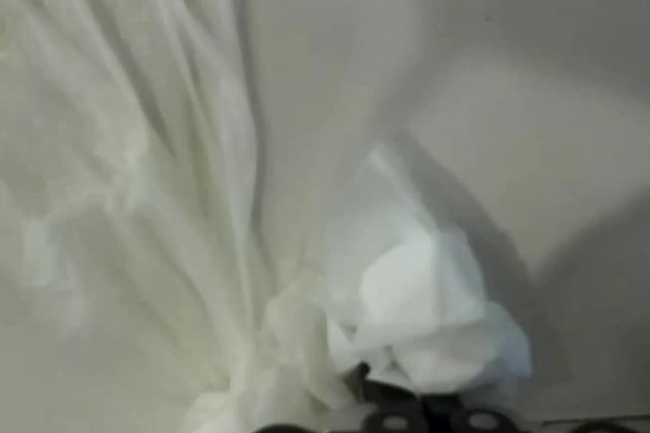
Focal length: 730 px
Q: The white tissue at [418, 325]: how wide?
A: 3.4 cm
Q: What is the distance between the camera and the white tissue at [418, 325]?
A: 14.2 cm
